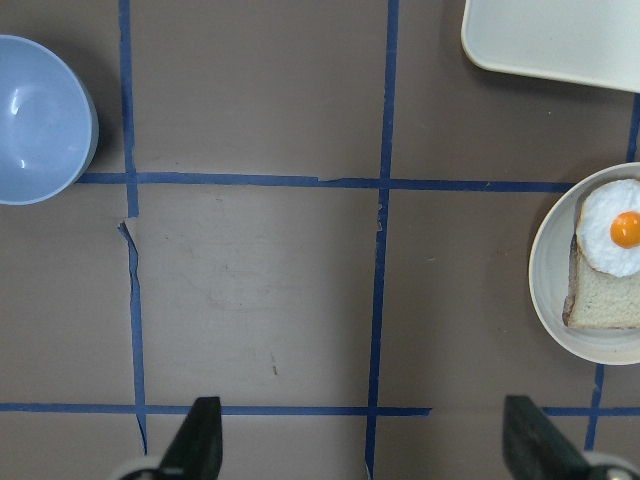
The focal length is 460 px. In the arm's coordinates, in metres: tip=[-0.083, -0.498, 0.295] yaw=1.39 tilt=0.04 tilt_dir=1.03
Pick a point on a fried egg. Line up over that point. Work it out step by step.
Fried egg: pixel (607, 230)
Spot straight below the gripper: (325, 261)
Offset right in the picture ≈ 0.264 m
Offset up in the picture ≈ 0.028 m
Picture right, in the arm's axes = (cos(yaw), sin(yaw)) = (cos(1.39), sin(1.39)) = (0.180, 0.984)
Picture up, in the arm's axes = (-sin(yaw), cos(yaw)) = (-0.984, 0.180)
Move = offset right · picture right + offset up · picture up = 0.264 · (0.180, 0.984) + 0.028 · (-0.984, 0.180) = (0.020, 0.265) m
Target = tip + move = (-0.083, -0.498) + (0.020, 0.265) = (-0.063, -0.233) m
Length of the move = √(0.020² + 0.265²) = 0.266 m
Lined up before the move (within 0.02 m)? 0.266 ≥ 0.02, so no
